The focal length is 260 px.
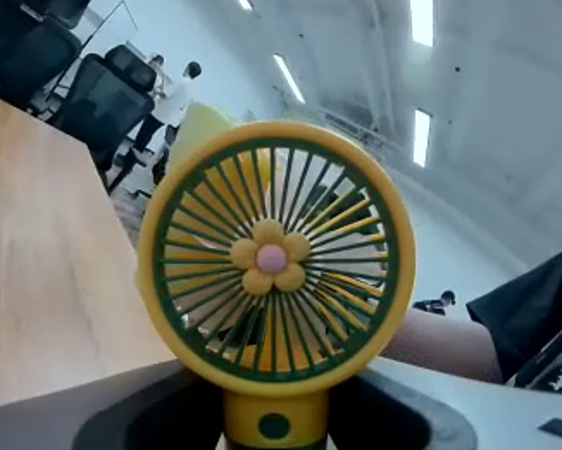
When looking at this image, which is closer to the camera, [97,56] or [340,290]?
[340,290]

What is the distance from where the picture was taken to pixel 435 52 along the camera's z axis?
2.628 meters

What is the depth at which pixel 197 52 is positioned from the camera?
428.6 centimetres

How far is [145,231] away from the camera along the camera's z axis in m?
0.075

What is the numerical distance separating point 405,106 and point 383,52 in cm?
102.4

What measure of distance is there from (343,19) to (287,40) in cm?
168.6

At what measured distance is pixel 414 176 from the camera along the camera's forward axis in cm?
457.1

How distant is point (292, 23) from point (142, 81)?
374.8cm

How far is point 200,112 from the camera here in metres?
0.107

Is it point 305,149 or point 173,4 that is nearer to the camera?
point 305,149

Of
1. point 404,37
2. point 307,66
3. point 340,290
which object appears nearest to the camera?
point 340,290

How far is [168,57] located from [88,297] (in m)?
5.137

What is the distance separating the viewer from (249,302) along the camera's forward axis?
7.9 centimetres

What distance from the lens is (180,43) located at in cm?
397.6

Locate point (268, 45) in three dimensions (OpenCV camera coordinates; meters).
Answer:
(-0.239, -3.711, 4.784)

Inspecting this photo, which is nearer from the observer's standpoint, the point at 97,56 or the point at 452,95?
the point at 97,56

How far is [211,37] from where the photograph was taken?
14.034 feet

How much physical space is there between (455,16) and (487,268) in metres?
3.725

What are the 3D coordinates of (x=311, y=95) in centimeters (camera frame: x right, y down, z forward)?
(68.8, -289.7, 549.6)

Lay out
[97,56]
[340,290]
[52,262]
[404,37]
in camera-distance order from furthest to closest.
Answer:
[404,37], [97,56], [52,262], [340,290]

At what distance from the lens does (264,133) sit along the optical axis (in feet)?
0.252

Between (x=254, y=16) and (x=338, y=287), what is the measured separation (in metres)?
5.745

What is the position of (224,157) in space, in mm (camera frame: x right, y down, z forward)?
(-17, -21, 77)
